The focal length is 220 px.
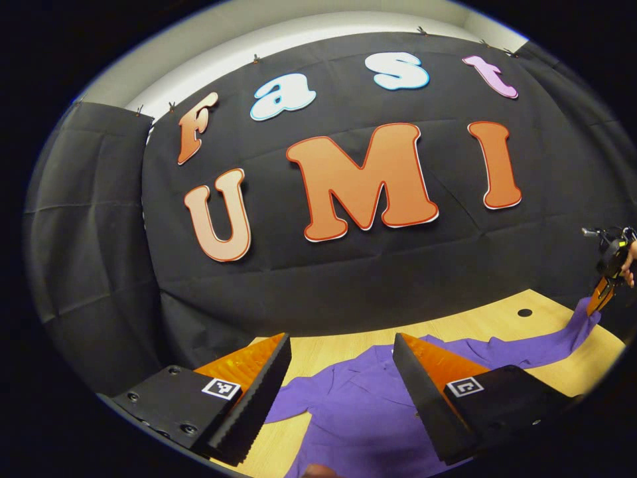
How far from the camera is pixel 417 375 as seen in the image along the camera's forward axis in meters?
0.085

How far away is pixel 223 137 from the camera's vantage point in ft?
2.057

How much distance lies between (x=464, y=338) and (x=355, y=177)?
61.5 centimetres

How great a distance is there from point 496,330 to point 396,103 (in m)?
0.834

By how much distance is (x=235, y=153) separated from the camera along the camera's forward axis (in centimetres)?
62.1

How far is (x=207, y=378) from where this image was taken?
2.74 inches

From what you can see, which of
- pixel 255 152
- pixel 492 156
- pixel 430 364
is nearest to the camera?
pixel 430 364

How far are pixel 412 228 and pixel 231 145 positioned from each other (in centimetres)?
65.7

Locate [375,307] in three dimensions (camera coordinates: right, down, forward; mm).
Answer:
(189, 262, 658)

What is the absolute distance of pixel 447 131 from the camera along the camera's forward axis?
1.425 ft

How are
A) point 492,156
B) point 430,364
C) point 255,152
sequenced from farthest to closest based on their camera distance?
point 255,152 > point 492,156 > point 430,364

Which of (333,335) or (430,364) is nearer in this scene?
(430,364)

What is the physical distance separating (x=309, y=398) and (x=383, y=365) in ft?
0.765

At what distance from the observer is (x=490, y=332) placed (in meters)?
0.429

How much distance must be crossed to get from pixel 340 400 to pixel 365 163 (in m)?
0.702

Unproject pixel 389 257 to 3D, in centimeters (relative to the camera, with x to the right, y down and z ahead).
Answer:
(20.8, 6.0, 59.3)

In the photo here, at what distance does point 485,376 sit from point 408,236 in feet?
1.771

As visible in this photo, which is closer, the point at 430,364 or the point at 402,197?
the point at 430,364

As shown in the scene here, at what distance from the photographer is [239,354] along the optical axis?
108mm

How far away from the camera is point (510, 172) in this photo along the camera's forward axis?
39.8 cm

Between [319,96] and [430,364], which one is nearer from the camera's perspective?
[430,364]

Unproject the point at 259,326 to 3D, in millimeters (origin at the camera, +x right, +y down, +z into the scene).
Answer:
(-249, 406, 782)

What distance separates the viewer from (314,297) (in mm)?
686
